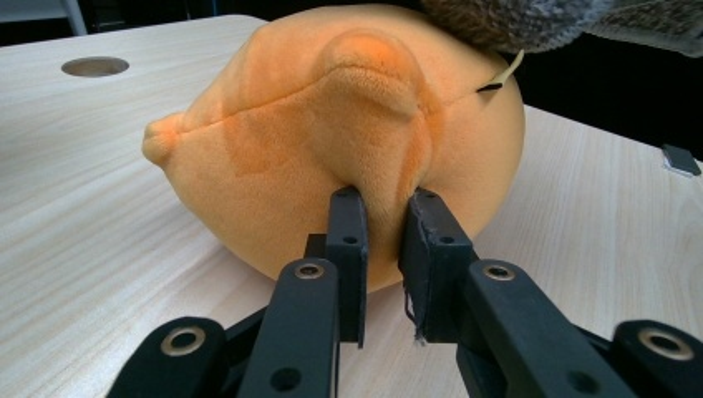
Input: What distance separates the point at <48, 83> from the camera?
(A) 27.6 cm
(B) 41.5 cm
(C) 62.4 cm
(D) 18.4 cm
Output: (A)
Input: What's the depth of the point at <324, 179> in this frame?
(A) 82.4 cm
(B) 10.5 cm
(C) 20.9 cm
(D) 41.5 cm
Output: (B)
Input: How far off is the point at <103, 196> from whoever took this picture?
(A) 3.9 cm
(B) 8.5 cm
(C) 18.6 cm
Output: (C)
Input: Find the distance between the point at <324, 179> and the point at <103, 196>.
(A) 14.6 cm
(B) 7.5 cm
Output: (A)
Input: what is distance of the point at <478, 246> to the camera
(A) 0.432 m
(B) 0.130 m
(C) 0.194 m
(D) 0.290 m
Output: (C)
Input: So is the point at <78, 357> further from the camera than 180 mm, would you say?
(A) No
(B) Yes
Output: (A)
